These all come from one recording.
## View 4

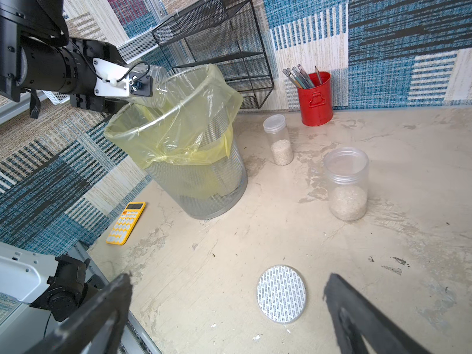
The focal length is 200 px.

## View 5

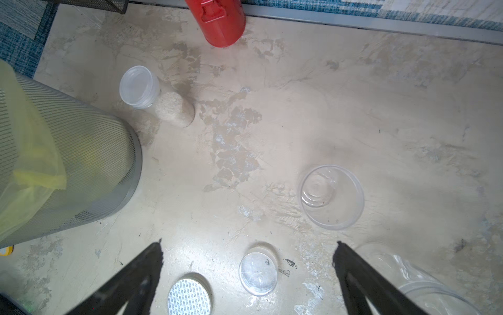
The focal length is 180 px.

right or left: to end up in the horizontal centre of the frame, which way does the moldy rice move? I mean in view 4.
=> left
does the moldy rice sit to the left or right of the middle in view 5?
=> left
